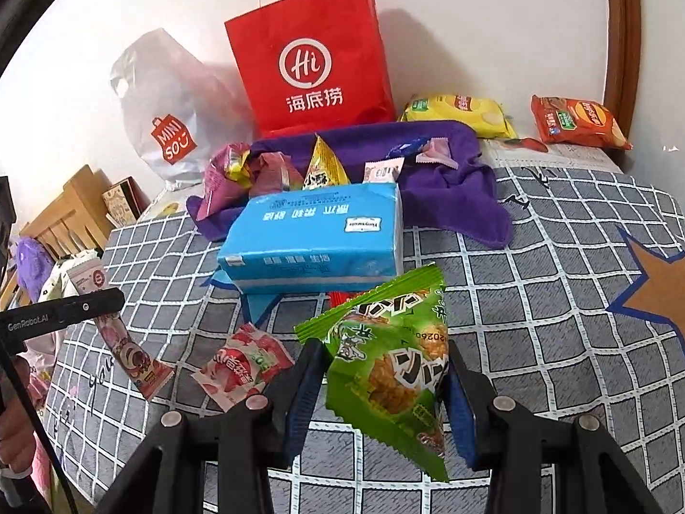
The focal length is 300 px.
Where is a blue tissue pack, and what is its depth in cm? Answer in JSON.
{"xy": [327, 238], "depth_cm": 21.8}
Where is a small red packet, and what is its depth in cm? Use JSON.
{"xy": [250, 359], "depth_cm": 19.8}
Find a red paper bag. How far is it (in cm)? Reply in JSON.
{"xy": [309, 53], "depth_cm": 34.1}
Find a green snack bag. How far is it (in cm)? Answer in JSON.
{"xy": [386, 340], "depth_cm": 10.1}
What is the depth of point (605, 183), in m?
0.307
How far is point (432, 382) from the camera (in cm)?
9.7
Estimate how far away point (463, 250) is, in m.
0.266
